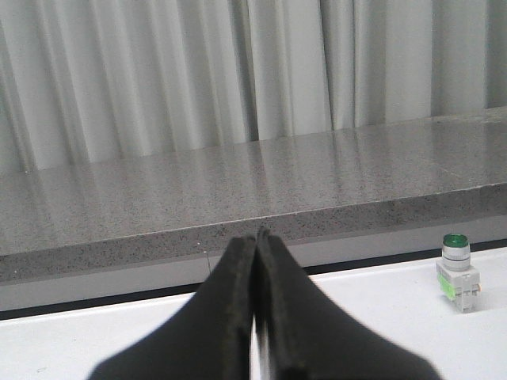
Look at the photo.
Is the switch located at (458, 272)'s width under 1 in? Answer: no
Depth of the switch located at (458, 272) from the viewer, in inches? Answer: 16.6 in
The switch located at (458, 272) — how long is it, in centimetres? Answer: 8.8 cm
